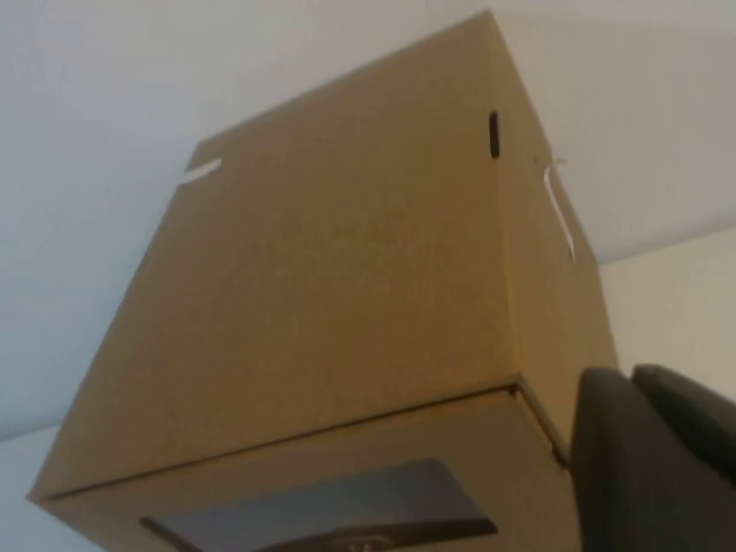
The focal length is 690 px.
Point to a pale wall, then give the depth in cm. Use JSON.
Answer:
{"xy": [174, 70], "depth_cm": 60.1}

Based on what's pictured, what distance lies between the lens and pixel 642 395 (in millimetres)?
102

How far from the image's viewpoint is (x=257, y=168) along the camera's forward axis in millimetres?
549

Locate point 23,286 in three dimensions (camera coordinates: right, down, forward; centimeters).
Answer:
(-38.8, 0.4, 81.2)

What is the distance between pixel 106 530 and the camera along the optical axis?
0.417 metres

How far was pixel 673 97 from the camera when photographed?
54.8cm

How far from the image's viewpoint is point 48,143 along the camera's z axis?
66.8 cm

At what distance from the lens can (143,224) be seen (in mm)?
724

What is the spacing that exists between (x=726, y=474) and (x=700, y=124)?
0.548m

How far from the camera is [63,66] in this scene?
611 millimetres

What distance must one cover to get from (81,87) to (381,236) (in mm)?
373

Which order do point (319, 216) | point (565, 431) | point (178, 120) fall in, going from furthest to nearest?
point (178, 120) > point (319, 216) > point (565, 431)

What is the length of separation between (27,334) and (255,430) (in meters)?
0.640

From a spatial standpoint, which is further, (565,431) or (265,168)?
(265,168)

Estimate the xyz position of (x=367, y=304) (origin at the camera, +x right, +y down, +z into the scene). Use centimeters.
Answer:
(0.5, 1.1, 36.5)

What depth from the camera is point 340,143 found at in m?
0.503

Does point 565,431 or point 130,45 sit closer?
point 565,431

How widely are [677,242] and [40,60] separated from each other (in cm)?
59.3
